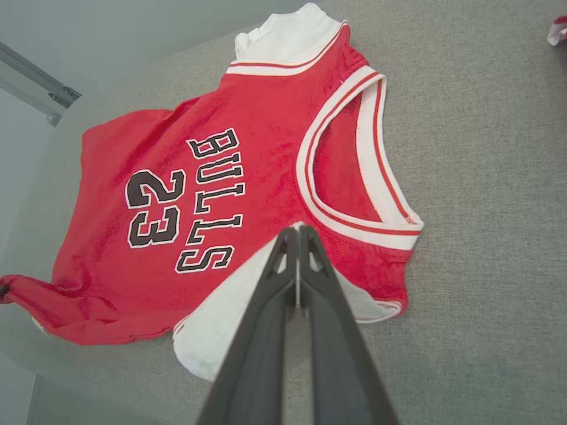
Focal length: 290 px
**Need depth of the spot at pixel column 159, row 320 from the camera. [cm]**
28.4 cm

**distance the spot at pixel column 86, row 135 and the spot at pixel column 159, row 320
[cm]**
31.2 cm

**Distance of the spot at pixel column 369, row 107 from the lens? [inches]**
10.2 in

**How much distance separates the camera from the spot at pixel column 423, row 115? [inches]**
9.5 in

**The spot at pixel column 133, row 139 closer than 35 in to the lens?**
yes

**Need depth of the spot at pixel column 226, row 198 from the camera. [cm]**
29.3 cm

